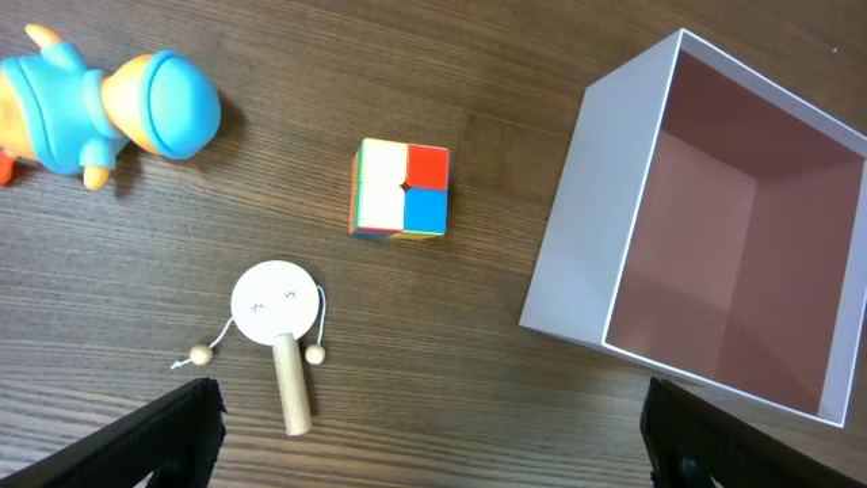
### If a scanner read the photo column by column starting from the right, which would it reach first: the wooden rattle drum or the plush toy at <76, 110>?
The wooden rattle drum

### In the camera view, does sliding the colour cube at <398, 170> away from the plush toy mean moving it left or right?
Right

### Which answer, right or left, is the mistaken side of the gripper where the wooden rattle drum sits in the camera view?
Right

